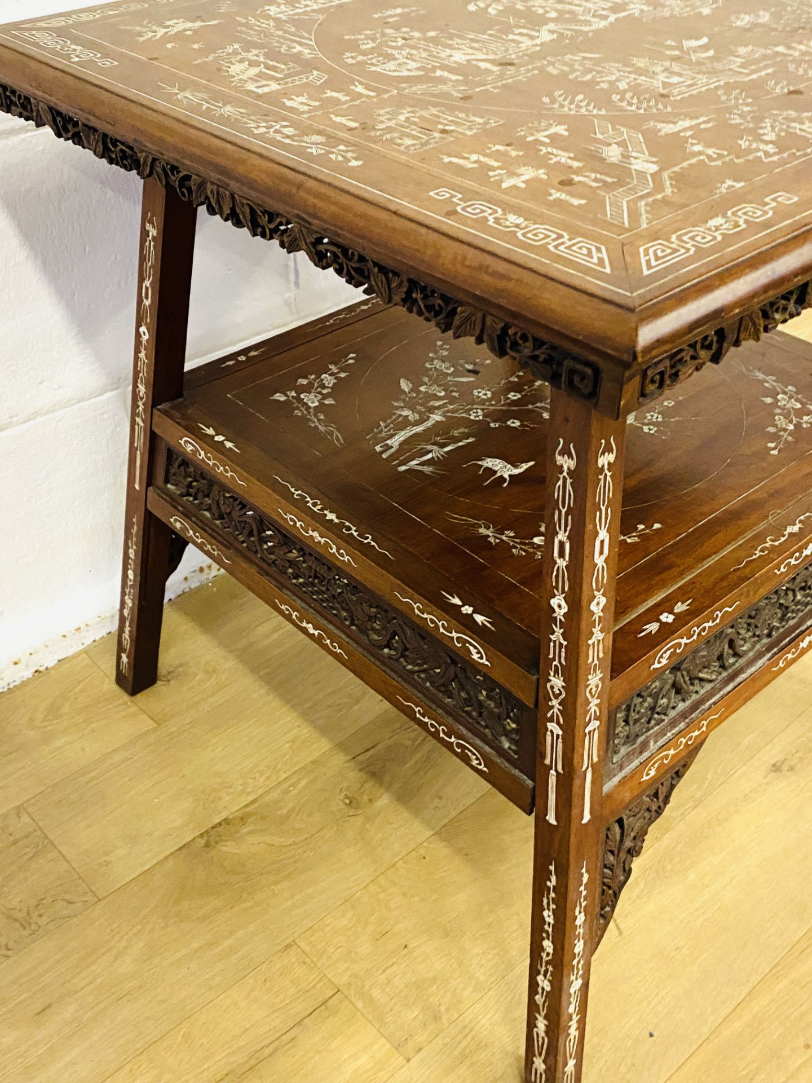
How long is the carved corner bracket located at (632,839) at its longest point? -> 0.20 m
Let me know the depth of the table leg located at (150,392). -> 1.80 m
